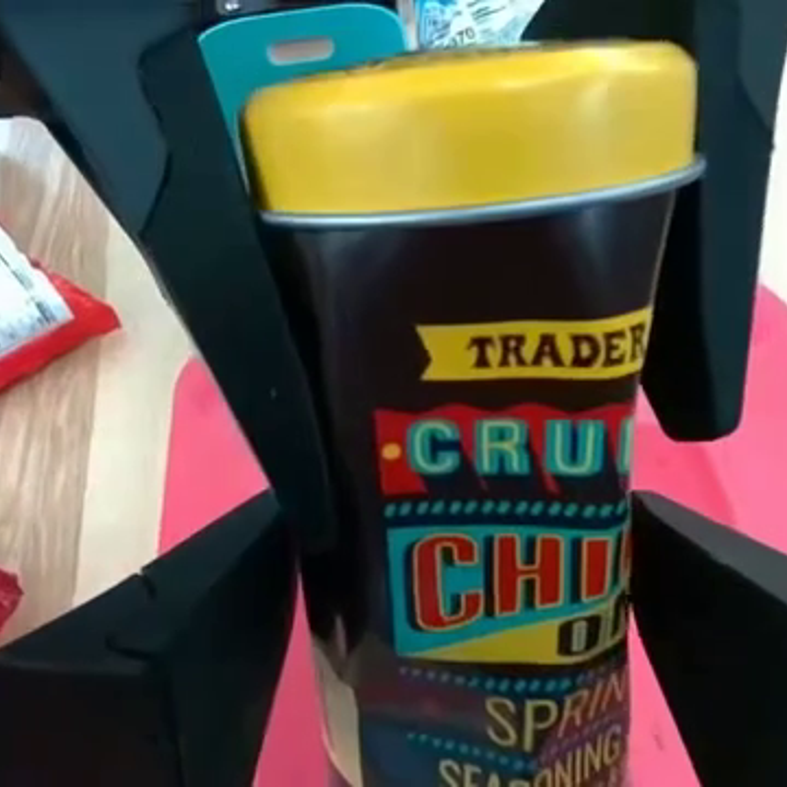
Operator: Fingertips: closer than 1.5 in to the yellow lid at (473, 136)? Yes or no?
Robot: no
